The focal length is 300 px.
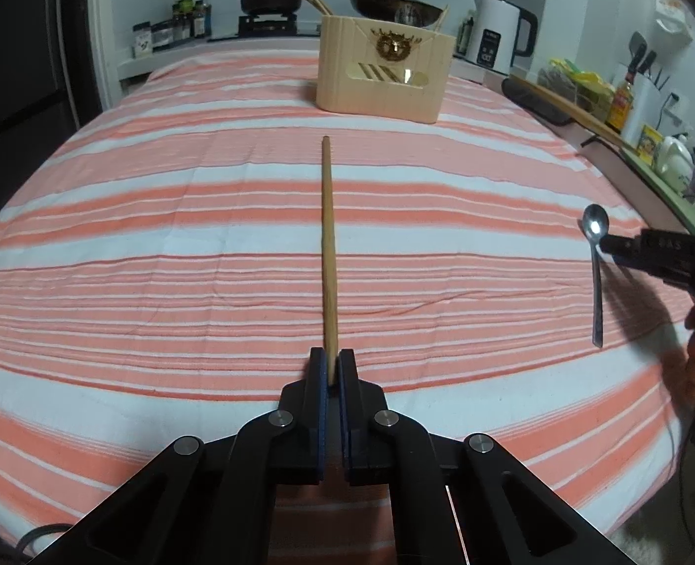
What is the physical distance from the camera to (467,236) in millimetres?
198

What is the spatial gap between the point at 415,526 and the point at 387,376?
3.33 inches

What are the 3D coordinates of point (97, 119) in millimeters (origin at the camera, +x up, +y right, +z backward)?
(280, -418, -329)

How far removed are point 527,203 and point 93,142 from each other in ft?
1.687

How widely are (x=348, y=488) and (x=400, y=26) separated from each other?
1.298 feet

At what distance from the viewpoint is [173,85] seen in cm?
43.0

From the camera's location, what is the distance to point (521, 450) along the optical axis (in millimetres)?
105

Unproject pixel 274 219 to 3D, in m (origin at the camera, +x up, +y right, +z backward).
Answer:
(0.040, -0.046, -0.186)

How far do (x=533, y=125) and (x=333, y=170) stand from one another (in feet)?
1.572

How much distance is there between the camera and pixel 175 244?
0.163 meters

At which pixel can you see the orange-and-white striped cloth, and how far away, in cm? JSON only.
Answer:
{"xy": [134, 275], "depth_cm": 14.4}

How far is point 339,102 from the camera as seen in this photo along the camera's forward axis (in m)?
0.325

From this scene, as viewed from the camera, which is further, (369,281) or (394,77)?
(394,77)

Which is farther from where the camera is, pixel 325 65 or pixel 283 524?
pixel 325 65

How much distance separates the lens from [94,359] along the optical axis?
0.107 m

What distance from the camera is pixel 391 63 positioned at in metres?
0.286

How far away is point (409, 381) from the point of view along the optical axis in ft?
0.414

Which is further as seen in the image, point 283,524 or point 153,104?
point 153,104
